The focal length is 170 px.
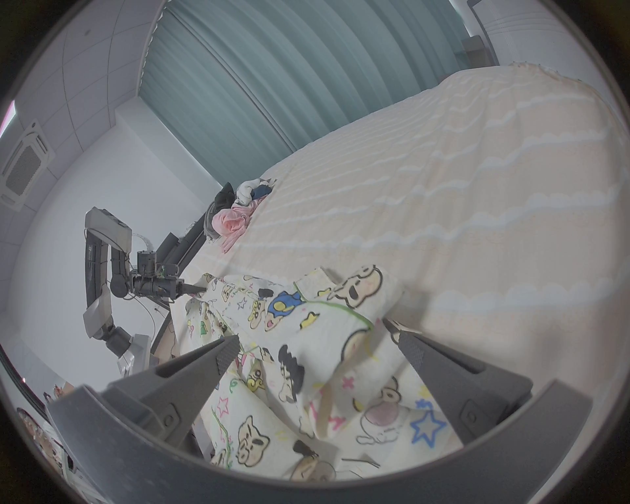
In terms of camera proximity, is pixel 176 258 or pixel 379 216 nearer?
pixel 379 216

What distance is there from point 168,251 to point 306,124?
2339 millimetres

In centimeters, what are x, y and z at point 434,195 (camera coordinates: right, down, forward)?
(14.9, -7.0, 17.7)

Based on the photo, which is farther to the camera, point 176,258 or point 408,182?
point 176,258

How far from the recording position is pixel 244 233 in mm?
576

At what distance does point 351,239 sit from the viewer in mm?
237

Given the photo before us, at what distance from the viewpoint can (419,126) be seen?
13.00 inches

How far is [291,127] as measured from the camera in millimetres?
1381

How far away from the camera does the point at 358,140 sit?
55.7 cm

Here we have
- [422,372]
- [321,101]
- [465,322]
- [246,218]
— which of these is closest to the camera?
[422,372]

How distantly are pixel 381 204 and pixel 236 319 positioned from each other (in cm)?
29.5

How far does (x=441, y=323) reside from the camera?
106 millimetres

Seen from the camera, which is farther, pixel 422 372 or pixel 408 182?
pixel 408 182

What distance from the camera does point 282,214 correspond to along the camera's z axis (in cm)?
47.5

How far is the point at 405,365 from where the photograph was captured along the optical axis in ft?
0.34

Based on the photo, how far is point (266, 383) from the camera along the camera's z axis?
16.7 cm

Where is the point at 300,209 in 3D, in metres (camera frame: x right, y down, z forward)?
(-0.037, -0.110, 0.424)

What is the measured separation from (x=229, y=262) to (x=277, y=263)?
10.42 inches

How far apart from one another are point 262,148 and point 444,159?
195.3 centimetres

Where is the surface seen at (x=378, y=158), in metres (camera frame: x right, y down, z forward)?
(0.150, -0.219, 0.354)

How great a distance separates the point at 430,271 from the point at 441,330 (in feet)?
0.18

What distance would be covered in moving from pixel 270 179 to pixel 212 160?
1.93 metres

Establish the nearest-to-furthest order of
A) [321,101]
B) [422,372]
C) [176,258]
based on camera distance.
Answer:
[422,372] < [321,101] < [176,258]
